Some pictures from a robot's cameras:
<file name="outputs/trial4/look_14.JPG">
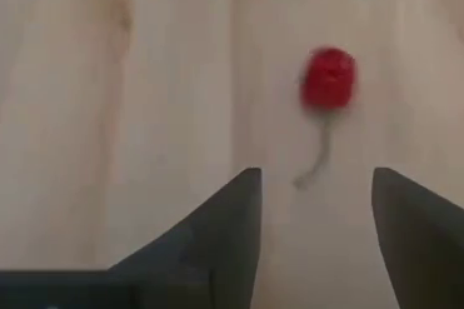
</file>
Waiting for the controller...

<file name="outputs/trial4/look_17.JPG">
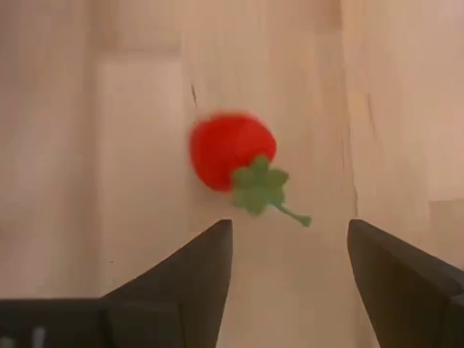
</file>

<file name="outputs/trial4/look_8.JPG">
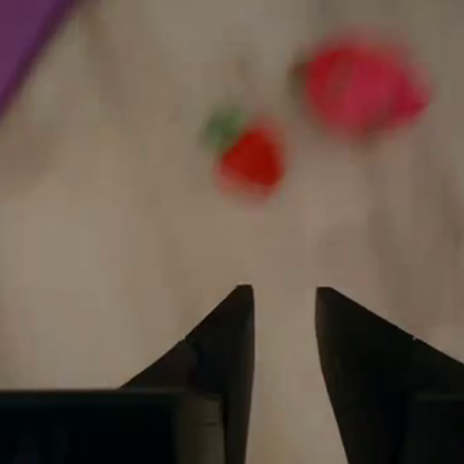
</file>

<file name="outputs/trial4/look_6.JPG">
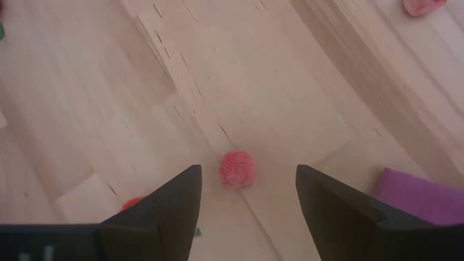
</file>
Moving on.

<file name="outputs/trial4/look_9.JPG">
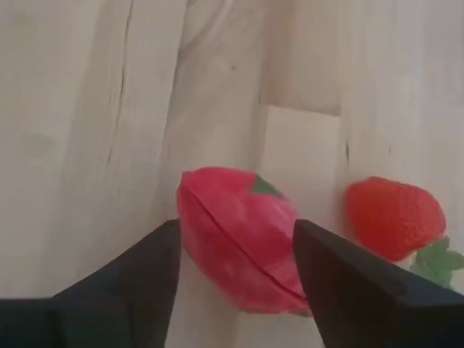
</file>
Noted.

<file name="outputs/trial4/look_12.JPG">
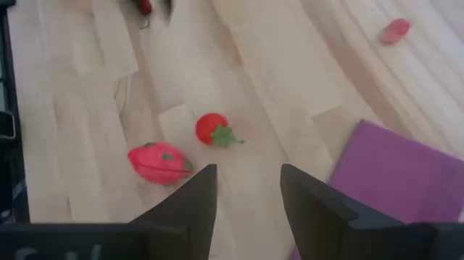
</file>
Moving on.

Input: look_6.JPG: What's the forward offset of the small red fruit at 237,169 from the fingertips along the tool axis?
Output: Something like 5.9cm.
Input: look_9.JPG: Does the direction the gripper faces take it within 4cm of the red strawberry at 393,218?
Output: no
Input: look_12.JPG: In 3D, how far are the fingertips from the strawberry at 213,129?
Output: Estimated at 16.3cm.
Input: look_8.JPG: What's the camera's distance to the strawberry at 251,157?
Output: Depth: 22.8cm.
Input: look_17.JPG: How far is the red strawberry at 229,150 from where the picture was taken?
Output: The depth is 13.9cm.
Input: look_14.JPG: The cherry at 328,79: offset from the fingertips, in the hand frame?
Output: Estimate: 0.6cm to the right, 1.2cm up and 5.4cm forward.
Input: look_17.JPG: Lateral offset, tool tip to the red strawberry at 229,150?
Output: Probably 2.6cm to the left.
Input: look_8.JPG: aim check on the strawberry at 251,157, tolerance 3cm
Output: yes
